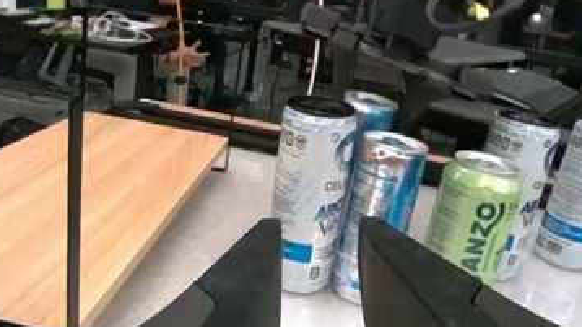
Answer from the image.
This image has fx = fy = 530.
> Moving the green can located at (478, 200) toward the silver can located at (319, 122): up or down, as seen in the picture?
up
> If the robot picked up the silver can located at (319, 122), would it need to carry it left or right to reach the green can located at (478, 200)?
right
> Across the image, toward the green can located at (478, 200), which way does the silver-topped can located at (390, 155) need to go? Left or right?
right
